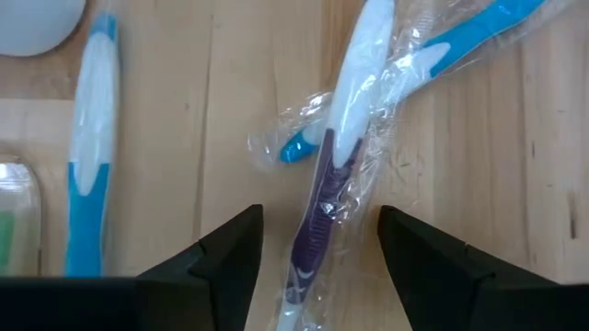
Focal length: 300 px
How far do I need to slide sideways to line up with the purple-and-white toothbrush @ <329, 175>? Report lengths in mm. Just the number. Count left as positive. -1
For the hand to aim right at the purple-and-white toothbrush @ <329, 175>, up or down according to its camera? up
